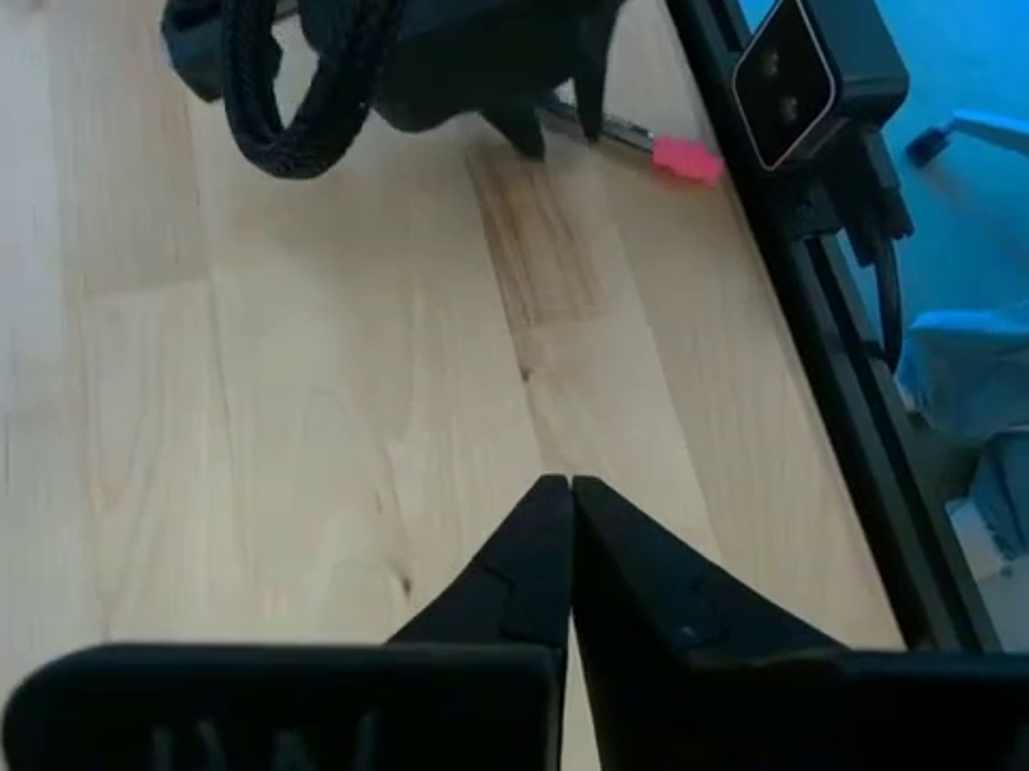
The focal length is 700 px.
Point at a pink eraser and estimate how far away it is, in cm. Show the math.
Pixel: (682, 157)
Endpoints: (652, 150), (723, 168)
Size in pixels = sqrt((723 - 652)**2 + (168 - 150)**2) = 73 px
Actual size ~ 2.7 cm
Distance from the camera = focal length * actual size / size in pixels = 700 * 2.7 / 73 = 25.9 cm
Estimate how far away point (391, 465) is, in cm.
21.8
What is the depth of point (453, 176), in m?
0.250
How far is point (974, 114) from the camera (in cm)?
118.9
